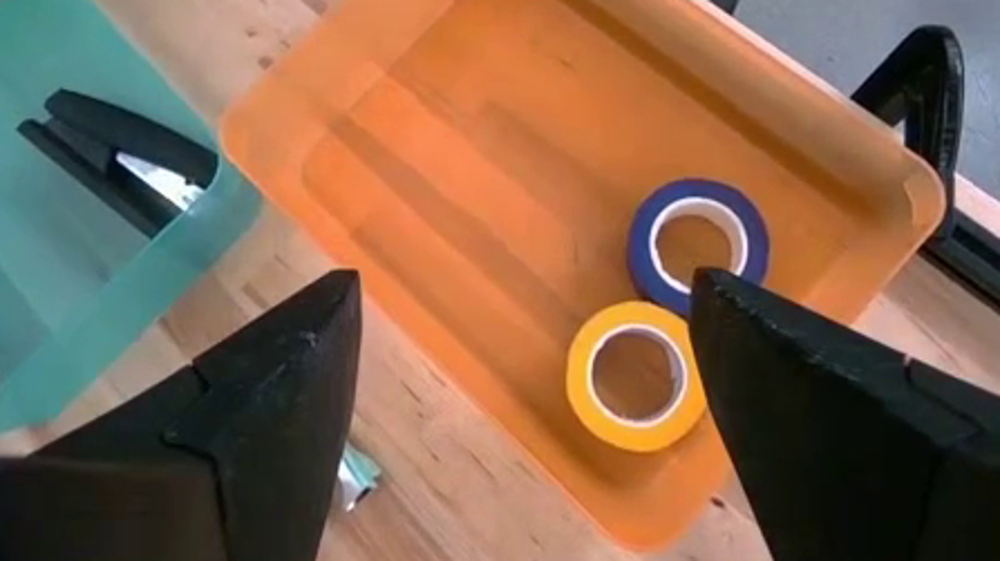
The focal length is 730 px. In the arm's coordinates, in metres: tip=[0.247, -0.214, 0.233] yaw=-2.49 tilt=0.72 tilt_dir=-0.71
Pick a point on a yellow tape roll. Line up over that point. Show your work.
Yellow tape roll: pixel (638, 374)
Spot straight below the gripper: (584, 385)
Gap right in the picture ≈ 0.023 m
Gap up in the picture ≈ 0.006 m
Picture right, in the arm's axes = (cos(yaw), sin(yaw)) = (cos(-2.49), sin(-2.49)) = (-0.795, -0.606)
Picture up, in the arm's axes = (-sin(yaw), cos(yaw)) = (0.606, -0.795)
Move = gap right * picture right + gap up * picture up = 0.023 * (-0.795, -0.606) + 0.006 * (0.606, -0.795) = (-0.015, -0.019) m
New position = tip + move = (0.247, -0.214) + (-0.015, -0.019) = (0.232, -0.233) m
Distance to move = sqrt((-0.015)^2 + (-0.019)^2) = 0.024 m
Already lined up (within 0.02 m)? 0.024 >= 0.02, so no
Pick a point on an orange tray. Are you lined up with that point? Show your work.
Orange tray: pixel (412, 159)
Spot straight below the gripper: (584, 385)
Gap right in the picture ≈ -0.084 m
Gap up in the picture ≈ 0.116 m
Picture right, in the arm's axes = (cos(yaw), sin(yaw)) = (cos(-2.49), sin(-2.49)) = (-0.795, -0.606)
Picture up, in the arm's axes = (-sin(yaw), cos(yaw)) = (0.606, -0.795)
Move = gap right * picture right + gap up * picture up = -0.084 * (-0.795, -0.606) + 0.116 * (0.606, -0.795) = (0.137, -0.041) m
New position = tip + move = (0.247, -0.214) + (0.137, -0.041) = (0.384, -0.255) m
Distance to move = sqrt(0.137^2 + (-0.041)^2) = 0.143 m
Lined up (within 0.02 m)? 0.143 >= 0.02, so no
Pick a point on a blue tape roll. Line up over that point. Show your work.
Blue tape roll: pixel (699, 242)
Spot straight below the gripper: (584, 385)
Gap right in the picture ≈ 0.056 m
Gap up in the picture ≈ 0.067 m
Picture right, in the arm's axes = (cos(yaw), sin(yaw)) = (cos(-2.49), sin(-2.49)) = (-0.795, -0.606)
Picture up, in the arm's axes = (-sin(yaw), cos(yaw)) = (0.606, -0.795)
Move = gap right * picture right + gap up * picture up = 0.056 * (-0.795, -0.606) + 0.067 * (0.606, -0.795) = (-0.004, -0.087) m
New position = tip + move = (0.247, -0.214) + (-0.004, -0.087) = (0.243, -0.301) m
Distance to move = sqrt((-0.004)^2 + (-0.087)^2) = 0.087 m
Already lined up (within 0.02 m)? 0.087 >= 0.02, so no
